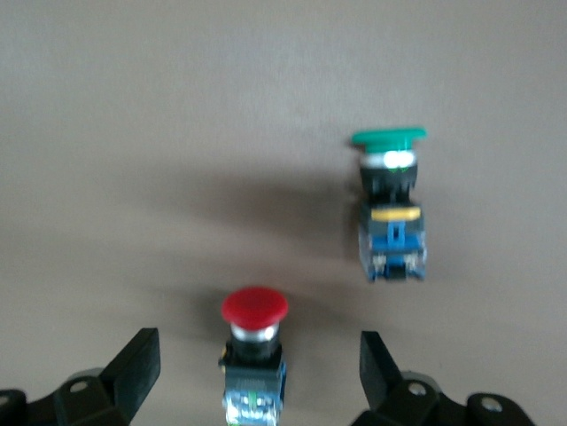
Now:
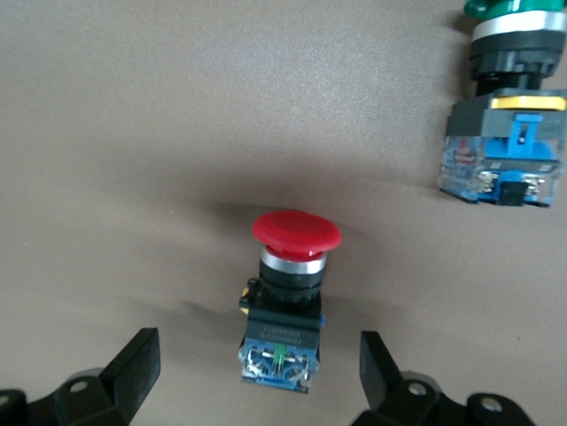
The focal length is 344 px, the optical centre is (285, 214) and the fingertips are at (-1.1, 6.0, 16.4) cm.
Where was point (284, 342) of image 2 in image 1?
[254, 389]
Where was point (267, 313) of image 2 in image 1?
[239, 369]
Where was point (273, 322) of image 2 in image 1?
[244, 376]
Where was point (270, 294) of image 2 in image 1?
[240, 355]
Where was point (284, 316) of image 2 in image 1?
[252, 370]
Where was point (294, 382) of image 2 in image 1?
[266, 420]
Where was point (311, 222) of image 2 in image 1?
[267, 297]
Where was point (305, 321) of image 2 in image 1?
[268, 372]
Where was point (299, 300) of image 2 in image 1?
[261, 358]
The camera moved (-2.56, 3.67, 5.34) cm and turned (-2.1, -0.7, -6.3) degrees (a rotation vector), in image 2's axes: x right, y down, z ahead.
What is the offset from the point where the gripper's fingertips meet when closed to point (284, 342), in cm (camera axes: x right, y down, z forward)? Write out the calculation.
In image 1: (254, 389)
Lens distortion: small
Without the rotation = (254, 389) rotated by (2.1, 0.7, 6.3) degrees = (241, 369)
Disparity in x = 241 - 284 = -43 px
Pixels from centre = 241 - 285 = -44 px
Depth = (focal length * move right - pixels from centre * move ahead) / disparity = (344 * (-2.56) - (-44) * 5.34) / (-43) = (-880.64 - (-234.96)) / (-43) = -645.68 / (-43) = 15.0 cm
Right of the camera = (x - centre x) * depth / focal length = (284 - 285) * 15.0 / 344 = 0.0 cm
Down from the camera = (y - centre y) * depth / focal length = (342 - 214) * 15.0 / 344 = 5.6 cm
Offset = (right, down, depth) - fingertips = (0.0, 5.6, 15.0) - (-1.1, 6.0, 16.4) = (1.1, -0.4, -1.4) cm
Would closing now pinch that exact spot? yes
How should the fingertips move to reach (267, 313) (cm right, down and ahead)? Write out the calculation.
In image 1: (239, 369)
Lens distortion: small
Without the rotation = (239, 369) rotated by (2.1, 0.7, 6.3) degrees = (228, 348)
Disparity in x = 228 - 267 = -39 px
Pixels from centre = 228 - 285 = -57 px
Depth = (focal length * move right - pixels from centre * move ahead) / disparity = (344 * (-2.56) - (-57) * 5.34) / (-39) = (-880.64 - (-304.38)) / (-39) = -576.26 / (-39) = 14.8 cm
Right of the camera = (x - centre x) * depth / focal length = (267 - 285) * 14.8 / 344 = -0.8 cm
Down from the camera = (y - centre y) * depth / focal length = (313 - 214) * 14.8 / 344 = 4.3 cm
Offset = (right, down, depth) - fingertips = (-0.8, 4.3, 14.8) - (-1.1, 6.0, 16.4) = (0.3, -1.7, -1.6) cm
Would closing now pinch that exact spot? no
